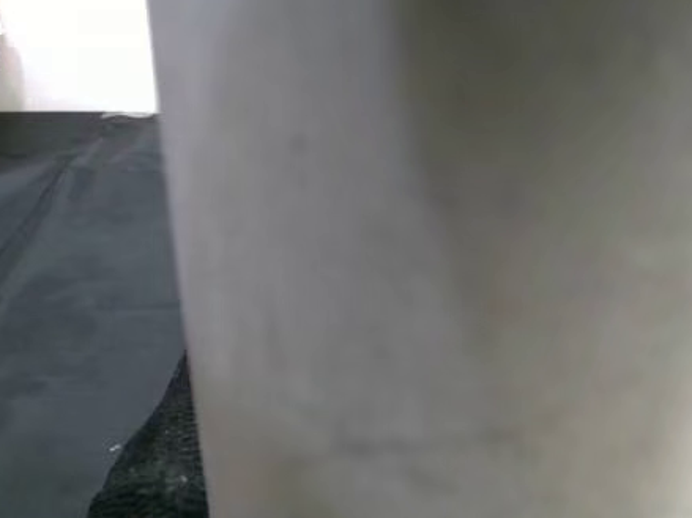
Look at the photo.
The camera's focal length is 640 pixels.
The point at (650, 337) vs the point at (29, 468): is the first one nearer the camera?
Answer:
Yep.
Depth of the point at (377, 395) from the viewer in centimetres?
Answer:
6.0 centimeters.
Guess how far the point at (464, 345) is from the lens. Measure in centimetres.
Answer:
5.7 centimeters.
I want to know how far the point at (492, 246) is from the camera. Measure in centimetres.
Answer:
5.4 centimeters.
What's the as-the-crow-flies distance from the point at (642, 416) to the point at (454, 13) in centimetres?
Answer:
4.0 centimeters.
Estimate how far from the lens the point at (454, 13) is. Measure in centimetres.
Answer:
4.7 centimeters.
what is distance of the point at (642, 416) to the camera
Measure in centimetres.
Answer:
5.9 centimeters.
